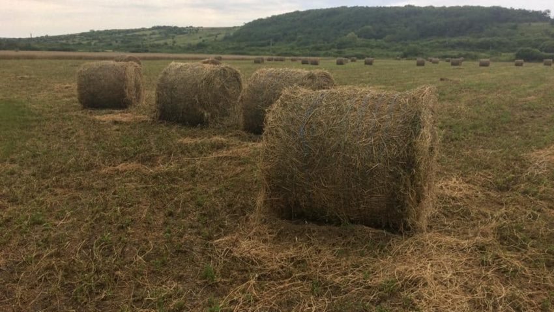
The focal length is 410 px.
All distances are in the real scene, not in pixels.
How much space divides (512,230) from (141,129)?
8.77m

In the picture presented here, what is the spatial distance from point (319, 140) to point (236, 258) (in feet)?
5.77

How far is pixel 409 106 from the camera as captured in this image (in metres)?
5.05

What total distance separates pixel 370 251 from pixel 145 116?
32.0ft

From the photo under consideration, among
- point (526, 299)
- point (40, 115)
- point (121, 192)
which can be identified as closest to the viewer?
point (526, 299)

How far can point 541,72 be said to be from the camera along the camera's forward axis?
28906 mm

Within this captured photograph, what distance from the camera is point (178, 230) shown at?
527 cm

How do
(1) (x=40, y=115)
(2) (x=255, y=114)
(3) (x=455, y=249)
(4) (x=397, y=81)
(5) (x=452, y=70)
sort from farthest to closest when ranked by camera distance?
(5) (x=452, y=70), (4) (x=397, y=81), (1) (x=40, y=115), (2) (x=255, y=114), (3) (x=455, y=249)

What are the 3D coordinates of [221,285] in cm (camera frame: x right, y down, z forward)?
(-56, 131, 412)

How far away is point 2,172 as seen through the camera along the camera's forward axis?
7.32m

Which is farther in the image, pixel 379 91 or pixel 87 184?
pixel 87 184

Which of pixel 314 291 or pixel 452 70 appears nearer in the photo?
pixel 314 291

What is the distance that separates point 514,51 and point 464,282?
252 ft

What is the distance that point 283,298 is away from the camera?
3928 mm

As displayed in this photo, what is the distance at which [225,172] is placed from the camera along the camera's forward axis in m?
7.64

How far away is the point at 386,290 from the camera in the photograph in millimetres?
3990

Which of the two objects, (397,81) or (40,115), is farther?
(397,81)

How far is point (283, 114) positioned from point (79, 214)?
10.5 ft

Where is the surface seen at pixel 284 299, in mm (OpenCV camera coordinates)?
(72, 1379, 3920)

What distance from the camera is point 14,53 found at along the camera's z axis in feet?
156

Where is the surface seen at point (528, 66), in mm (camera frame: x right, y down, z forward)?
(23358, -8280, 37781)

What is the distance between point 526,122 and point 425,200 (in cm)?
816

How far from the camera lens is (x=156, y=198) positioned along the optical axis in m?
6.30
